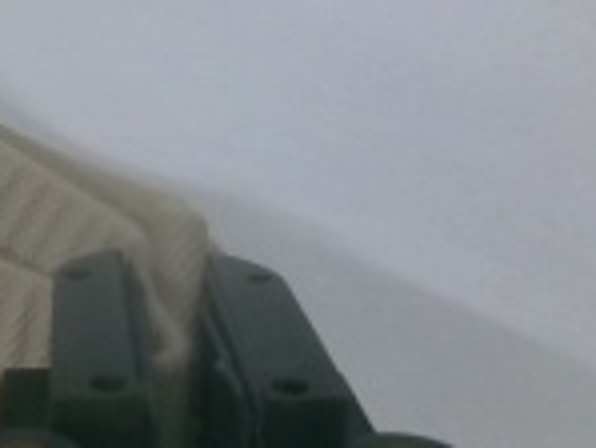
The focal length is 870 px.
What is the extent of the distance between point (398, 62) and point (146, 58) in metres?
0.039

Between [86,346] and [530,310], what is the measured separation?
0.204 feet

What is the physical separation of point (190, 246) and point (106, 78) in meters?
0.043

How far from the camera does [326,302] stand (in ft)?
0.395

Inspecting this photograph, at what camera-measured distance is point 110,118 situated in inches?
5.38

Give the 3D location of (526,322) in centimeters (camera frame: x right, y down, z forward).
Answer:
(2.7, 1.3, 11.8)

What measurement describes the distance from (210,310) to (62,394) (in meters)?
0.024

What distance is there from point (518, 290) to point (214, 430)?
5.2 centimetres

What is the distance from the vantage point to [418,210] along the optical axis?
127mm

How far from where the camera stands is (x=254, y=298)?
0.302ft

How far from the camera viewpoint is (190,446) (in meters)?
0.089

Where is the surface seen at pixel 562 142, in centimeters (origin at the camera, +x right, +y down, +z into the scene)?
(3.5, -1.1, 13.2)

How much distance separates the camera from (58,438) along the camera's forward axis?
6.8 centimetres

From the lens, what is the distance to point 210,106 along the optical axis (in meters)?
0.137

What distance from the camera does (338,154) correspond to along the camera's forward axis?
132 millimetres

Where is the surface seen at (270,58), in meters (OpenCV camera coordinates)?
(-0.005, -0.026, 0.141)

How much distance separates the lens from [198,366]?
0.091 metres
